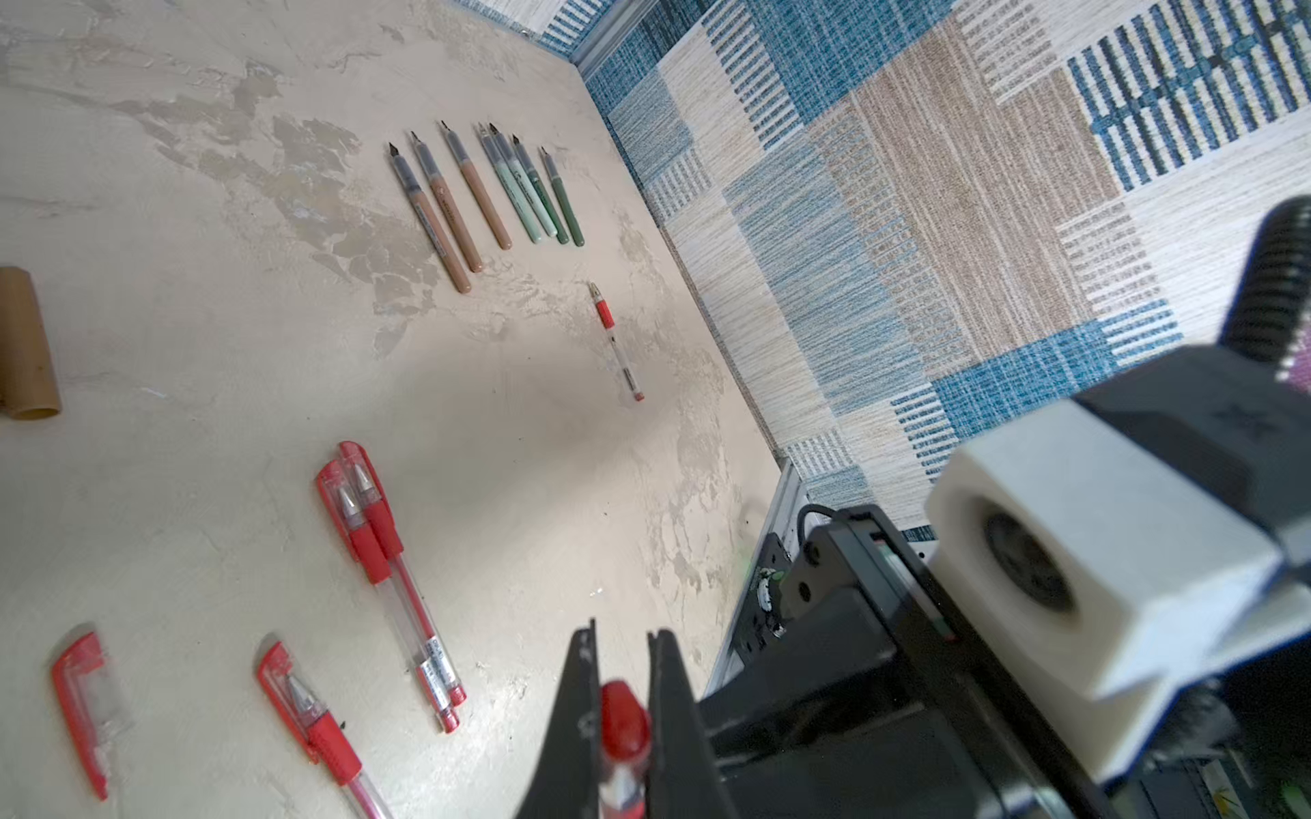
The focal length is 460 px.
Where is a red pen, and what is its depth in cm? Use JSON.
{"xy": [339, 493], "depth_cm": 24.7}
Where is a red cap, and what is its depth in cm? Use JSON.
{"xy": [625, 721], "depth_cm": 7.4}
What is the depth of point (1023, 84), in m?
0.55
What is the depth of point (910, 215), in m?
0.64
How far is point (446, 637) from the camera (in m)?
0.27
